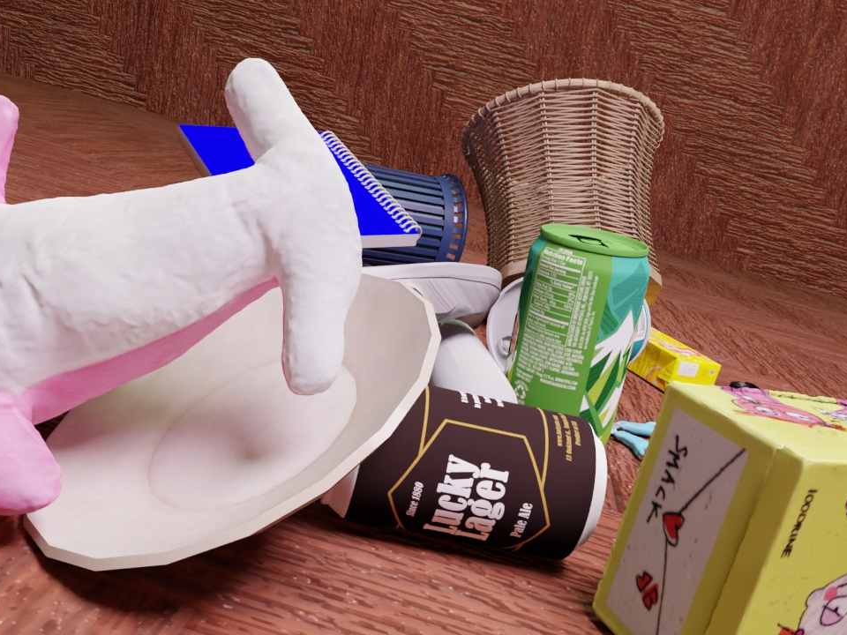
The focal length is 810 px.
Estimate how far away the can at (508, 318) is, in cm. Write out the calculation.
Opposite edges: (485, 328), (651, 315)
Physical size ~ 14.8 cm
Size in pixels = sqrt((651 - 485)**2 + (328 - 315)**2) = 167 px
Distance from the camera = focal length * physical size / size in pixels = 810 * 14.8 / 167 = 71.8 cm
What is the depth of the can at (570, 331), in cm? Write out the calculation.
Opposite edges: (595, 228), (557, 411)
Physical size ~ 13.1 cm
Size in pixels = sqrt((595 - 557)**2 + (411 - 228)**2) = 187 px
Distance from the camera = focal length * physical size / size in pixels = 810 * 13.1 / 187 = 56.7 cm
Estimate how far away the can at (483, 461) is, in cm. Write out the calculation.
Opposite edges: (341, 479), (595, 526)
Physical size ~ 12.7 cm
Size in pixels = sqrt((595 - 341)**2 + (526 - 479)**2) = 258 px
Distance from the camera = focal length * physical size / size in pixels = 810 * 12.7 / 258 = 39.9 cm
